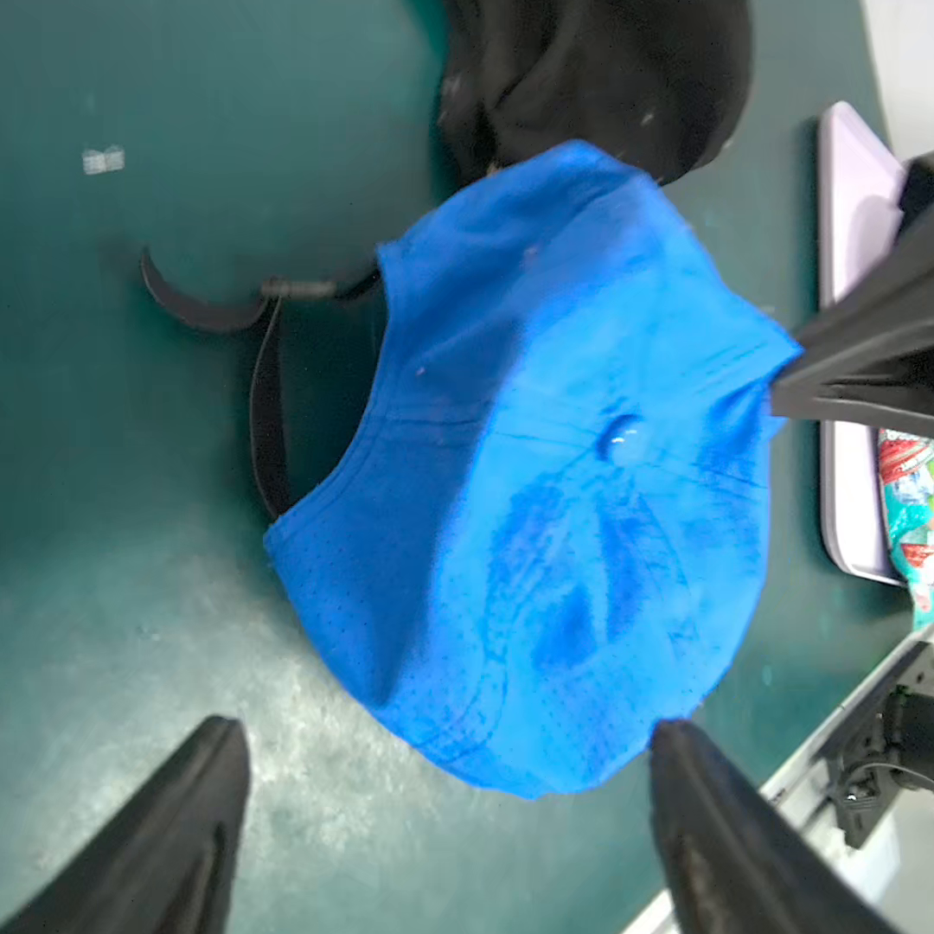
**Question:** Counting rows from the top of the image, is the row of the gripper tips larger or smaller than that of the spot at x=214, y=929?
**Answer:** smaller

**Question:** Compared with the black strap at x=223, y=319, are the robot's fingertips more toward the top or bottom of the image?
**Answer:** bottom

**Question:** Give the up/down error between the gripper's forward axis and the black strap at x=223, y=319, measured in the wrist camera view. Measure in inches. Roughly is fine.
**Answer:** 1 inch up

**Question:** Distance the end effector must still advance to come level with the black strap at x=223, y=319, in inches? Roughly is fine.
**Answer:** 5 inches

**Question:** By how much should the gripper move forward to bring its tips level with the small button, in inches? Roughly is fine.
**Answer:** 2 inches

